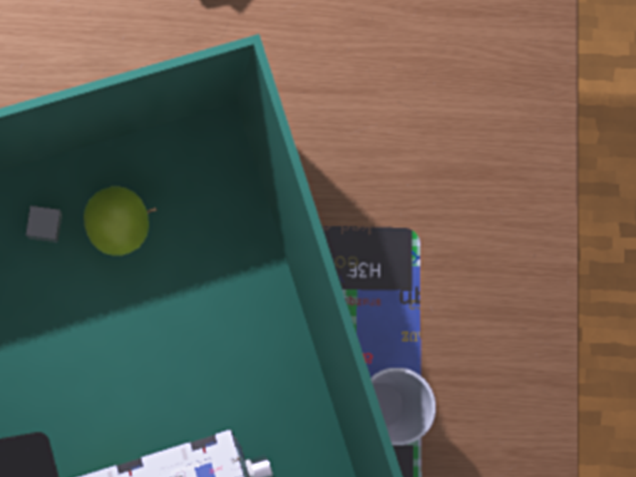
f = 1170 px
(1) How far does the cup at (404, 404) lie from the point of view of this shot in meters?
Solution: approximately 1.25 m
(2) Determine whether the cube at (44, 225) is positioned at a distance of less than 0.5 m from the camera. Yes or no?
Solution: no
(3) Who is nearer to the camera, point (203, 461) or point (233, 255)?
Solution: point (203, 461)
